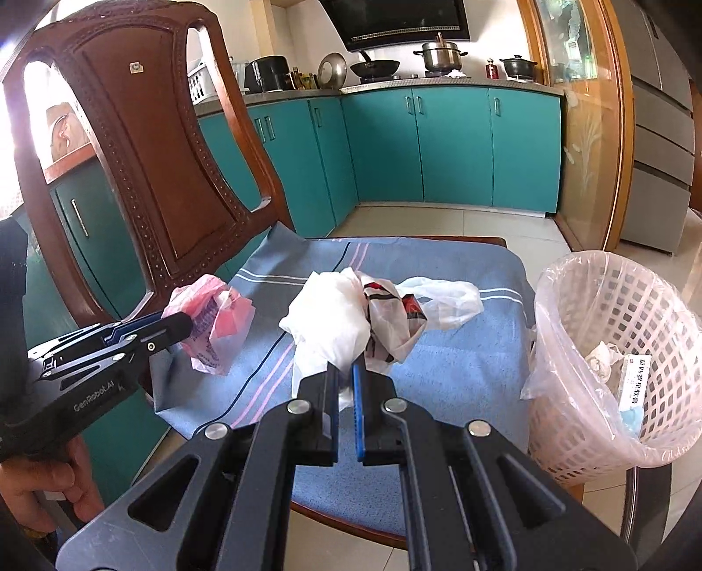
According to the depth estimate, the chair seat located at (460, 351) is 240 mm from the camera.
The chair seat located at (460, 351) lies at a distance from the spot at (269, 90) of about 1498 mm.
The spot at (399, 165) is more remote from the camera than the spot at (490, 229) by 195 mm.
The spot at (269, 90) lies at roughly 1116 mm from the camera.
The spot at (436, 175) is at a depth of 1401 mm.
